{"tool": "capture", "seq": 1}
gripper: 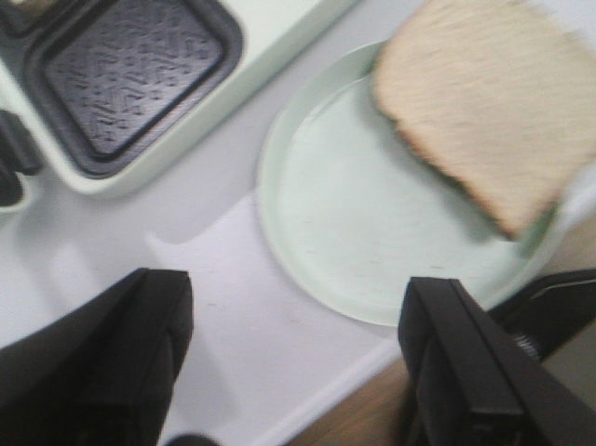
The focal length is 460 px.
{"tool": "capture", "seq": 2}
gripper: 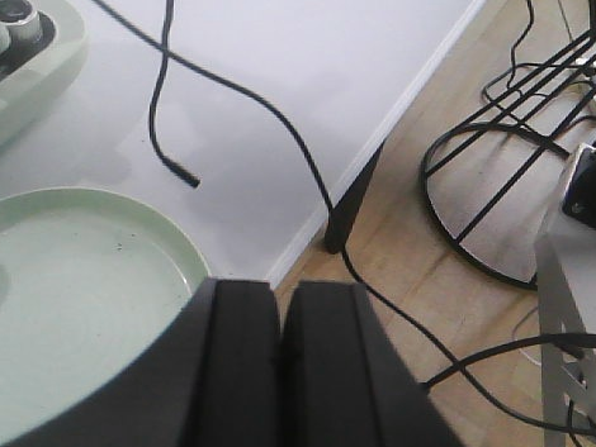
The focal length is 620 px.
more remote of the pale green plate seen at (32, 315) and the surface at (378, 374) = the pale green plate seen at (32, 315)
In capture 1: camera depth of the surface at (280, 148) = 12 in
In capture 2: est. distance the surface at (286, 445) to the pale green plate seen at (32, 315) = 13 in
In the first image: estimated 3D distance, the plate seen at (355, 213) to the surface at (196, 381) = 6 in
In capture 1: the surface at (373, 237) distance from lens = 12 in
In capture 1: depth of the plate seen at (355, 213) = 12 in
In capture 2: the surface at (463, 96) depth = 70 in
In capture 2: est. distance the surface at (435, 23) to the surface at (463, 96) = 49 in
